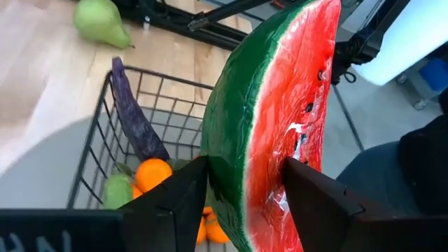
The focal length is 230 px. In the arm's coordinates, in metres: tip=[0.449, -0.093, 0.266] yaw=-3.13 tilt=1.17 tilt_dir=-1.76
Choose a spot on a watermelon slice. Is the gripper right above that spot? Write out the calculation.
Watermelon slice: pixel (273, 105)
Going straight down, the gripper lands at: (246, 167)
Offset right in the image ≈ -0.007 m (as if seen from straight overhead; perspective puts the point's pixel right of the landing spot)
Offset up in the image ≈ 0.005 m
Image right, in the arm's axes = (cos(yaw), sin(yaw)) = (cos(-3.13), sin(-3.13)) = (-1.000, -0.012)
Image up, in the arm's axes = (-sin(yaw), cos(yaw)) = (0.012, -1.000)
Move = offset right × image right + offset up × image up = -0.007 × (-1.000, -0.012) + 0.005 × (0.012, -1.000) = (0.007, -0.005) m
Target = tip + move = (0.449, -0.093) + (0.007, -0.005) = (0.456, -0.098) m
Distance to move = √(0.007² + (-0.005)²) = 0.009 m
Lined up (within 0.02 m)? 0.009 < 0.02, so yes
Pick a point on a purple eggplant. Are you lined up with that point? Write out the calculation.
Purple eggplant: pixel (134, 113)
Going straight down, the gripper lands at: (246, 167)
Offset right in the image ≈ -0.073 m
Offset up in the image ≈ 0.149 m
Image right, in the arm's axes = (cos(yaw), sin(yaw)) = (cos(-3.13), sin(-3.13)) = (-1.000, -0.012)
Image up, in the arm's axes = (-sin(yaw), cos(yaw)) = (0.012, -1.000)
Move = offset right × image right + offset up × image up = -0.073 × (-1.000, -0.012) + 0.149 × (0.012, -1.000) = (0.075, -0.148) m
Target = tip + move = (0.449, -0.093) + (0.075, -0.148) = (0.524, -0.241) m
Distance to move = √(0.075² + (-0.148)²) = 0.166 m
Lined up (within 0.02 m)? 0.166 ≥ 0.02, so no
